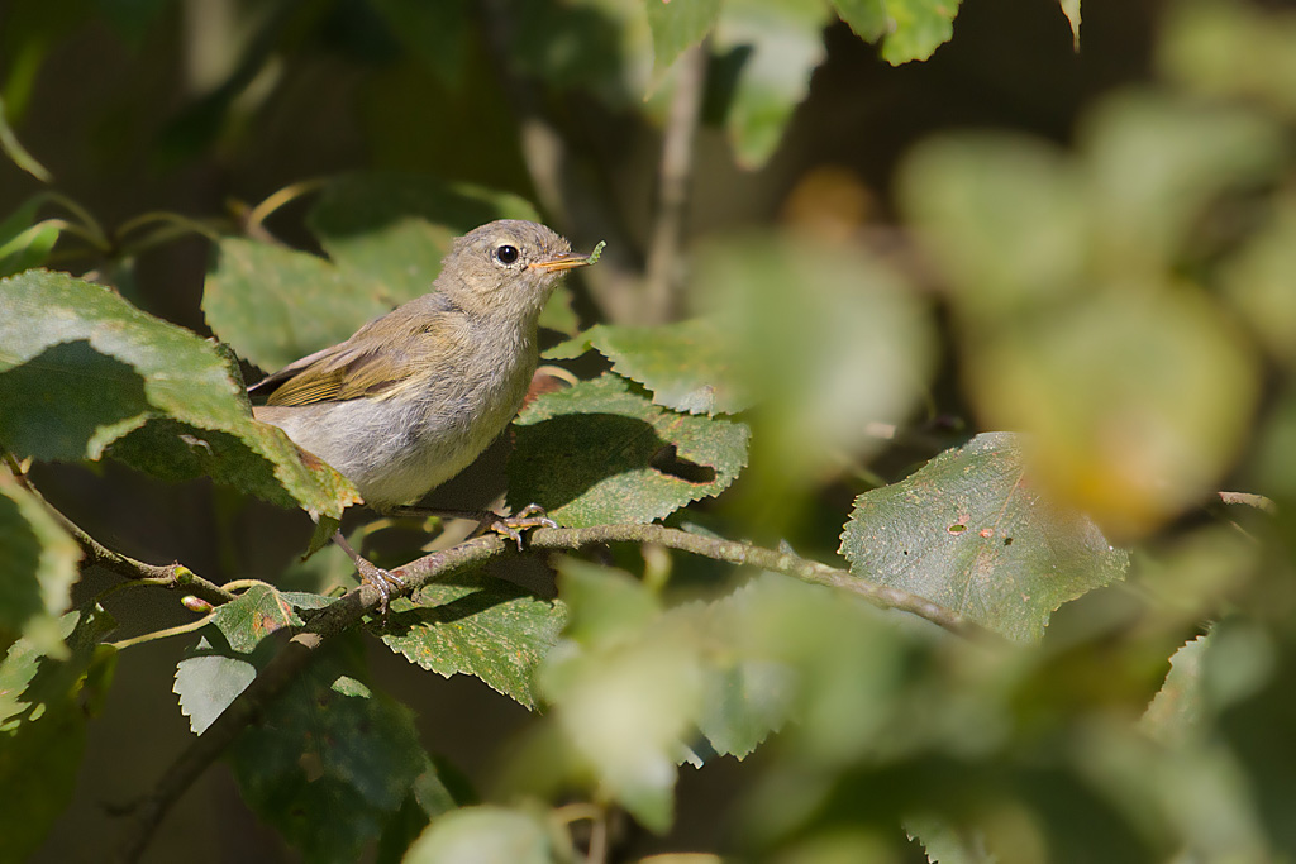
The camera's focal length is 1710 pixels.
> Depth estimate for the bird at x=427, y=378, please.
36.7cm
